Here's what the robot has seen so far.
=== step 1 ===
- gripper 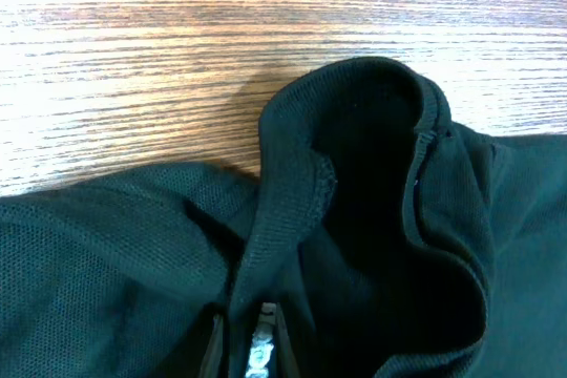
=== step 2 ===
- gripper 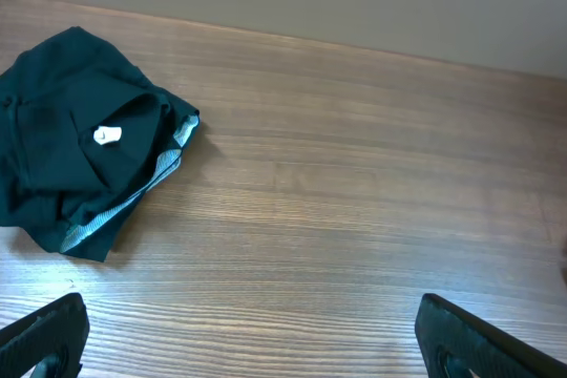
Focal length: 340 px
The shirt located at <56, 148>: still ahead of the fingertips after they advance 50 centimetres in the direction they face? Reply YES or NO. NO.
